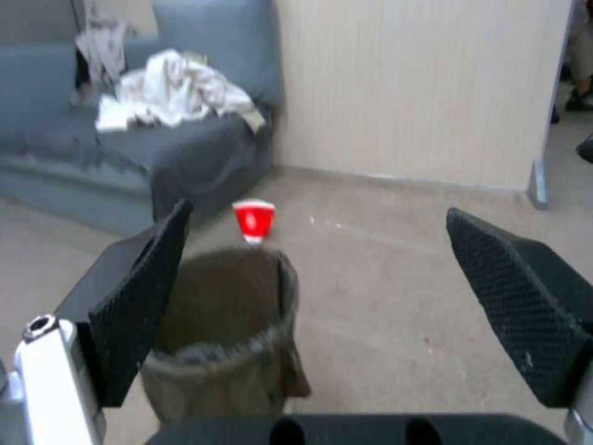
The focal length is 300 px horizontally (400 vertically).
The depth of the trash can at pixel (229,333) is 593 mm.
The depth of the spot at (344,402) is 592 mm.
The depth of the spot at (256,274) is 560 mm.
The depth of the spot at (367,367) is 657 mm.
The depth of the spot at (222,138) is 1211 mm.
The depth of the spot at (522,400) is 578 mm.
